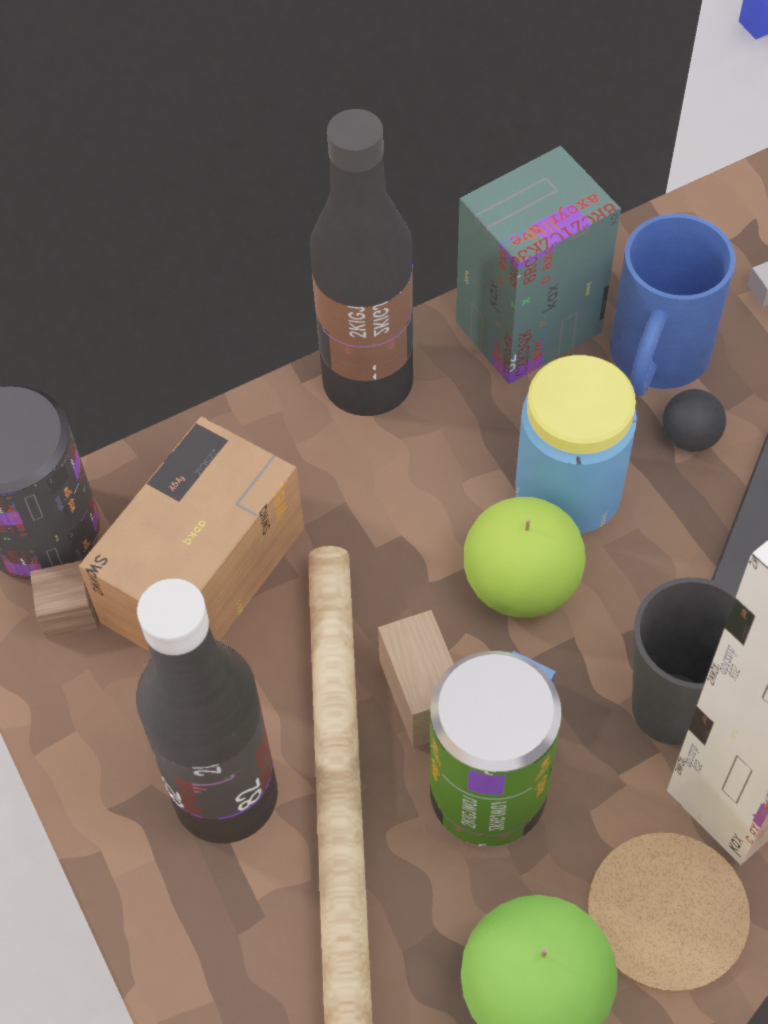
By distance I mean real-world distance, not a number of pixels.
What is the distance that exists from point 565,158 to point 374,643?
319mm

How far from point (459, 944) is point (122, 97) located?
73.0 centimetres

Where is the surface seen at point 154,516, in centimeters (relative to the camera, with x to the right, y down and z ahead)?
(-13.2, 0.3, 93.5)

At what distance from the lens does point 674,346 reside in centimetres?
102.1

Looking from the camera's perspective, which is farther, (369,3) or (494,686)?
(369,3)

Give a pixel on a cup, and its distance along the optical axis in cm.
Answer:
(679, 649), 93.2 cm

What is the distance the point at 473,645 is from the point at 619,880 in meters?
0.164

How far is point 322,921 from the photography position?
869 mm

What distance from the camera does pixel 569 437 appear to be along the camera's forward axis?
917mm

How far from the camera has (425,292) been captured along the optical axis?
5.578 ft

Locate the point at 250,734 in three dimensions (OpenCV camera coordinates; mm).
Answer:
(-67, 112, 815)

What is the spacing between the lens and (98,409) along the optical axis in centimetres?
157.7

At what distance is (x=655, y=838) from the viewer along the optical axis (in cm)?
90.3

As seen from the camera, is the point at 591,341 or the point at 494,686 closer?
the point at 494,686

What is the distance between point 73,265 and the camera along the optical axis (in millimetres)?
1400

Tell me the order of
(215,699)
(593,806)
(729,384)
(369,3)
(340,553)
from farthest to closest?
(369,3) > (729,384) > (340,553) > (593,806) > (215,699)

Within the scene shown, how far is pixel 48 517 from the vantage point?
3.093 ft

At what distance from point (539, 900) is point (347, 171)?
0.398 m
